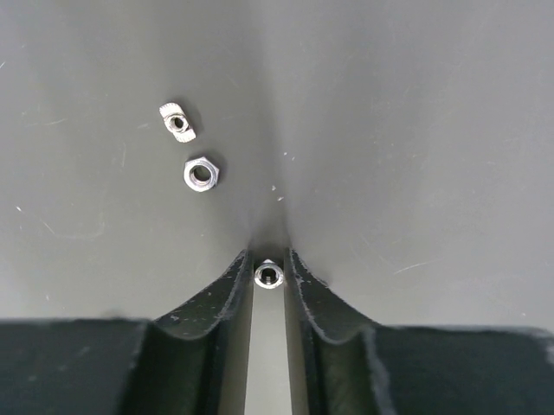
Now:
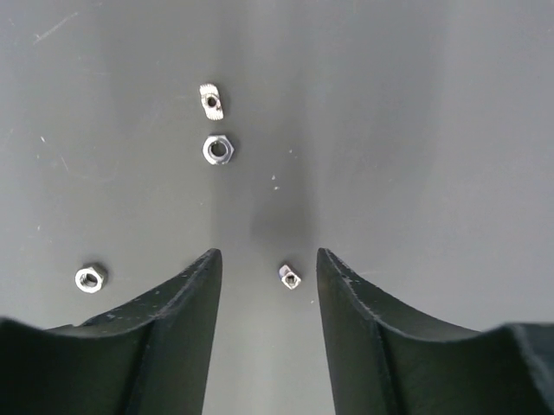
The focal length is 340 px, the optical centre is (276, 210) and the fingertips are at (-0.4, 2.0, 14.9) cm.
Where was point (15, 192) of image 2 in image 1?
[11, 268]
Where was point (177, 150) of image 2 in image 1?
[158, 185]
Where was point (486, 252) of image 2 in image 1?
out of view
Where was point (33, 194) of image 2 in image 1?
[30, 266]
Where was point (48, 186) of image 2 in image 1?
[42, 254]
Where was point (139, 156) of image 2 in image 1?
[120, 201]
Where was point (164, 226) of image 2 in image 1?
[170, 267]
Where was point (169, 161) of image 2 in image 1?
[153, 199]
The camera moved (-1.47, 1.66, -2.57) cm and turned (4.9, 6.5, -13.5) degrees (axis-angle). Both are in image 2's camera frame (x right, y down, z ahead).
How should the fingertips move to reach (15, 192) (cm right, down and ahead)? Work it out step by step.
In image 1: (11, 268)
Lens distortion: small
Corrected for the turn = (11, 268) rotated by (-4.9, -6.5, 13.5) degrees = (-72, 230)
Parallax in x = -72 - 15 = -87 px
Pixels from centre = -72 - 276 = -348 px
Depth = (focal length * move right - pixels from centre * move ahead) / parallax = (340 * (-1.47) - (-348) * (-2.57)) / (-87) = (-499.8 - 894.36) / (-87) = -1394.16 / (-87) = 16.0 cm
Right of the camera ~ -12.5 cm
Down from the camera ~ -0.9 cm
From the fingertips = (right, down, depth) - fingertips = (-12.5, -0.9, 16.0) - (-0.4, 2.0, 14.9) = (-12.1, -2.9, 1.1) cm
If I closed now, would that point be between the fingertips? no
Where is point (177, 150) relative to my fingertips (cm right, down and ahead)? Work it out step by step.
In image 1: (158, 185)
Lens distortion: small
Corrected for the turn = (158, 185) rotated by (-4.9, -6.5, 13.5) degrees = (120, 181)
Parallax in x = 120 - 177 = -57 px
Pixels from centre = 120 - 276 = -156 px
Depth = (focal length * move right - pixels from centre * move ahead) / parallax = (340 * (-1.47) - (-156) * (-2.57)) / (-57) = (-499.8 - 400.92) / (-57) = -900.72 / (-57) = 15.8 cm
Right of the camera = (x - centre x) * depth / focal length = (177 - 276) * 15.8 / 340 = -4.6 cm
Down from the camera = (y - centre y) * depth / focal length = (150 - 210) * 15.8 / 340 = -2.8 cm
From the fingertips = (right, down, depth) - fingertips = (-4.6, -2.8, 15.8) - (-0.4, 2.0, 14.9) = (-4.2, -4.8, 0.9) cm
If I closed now, would that point be between the fingertips? no
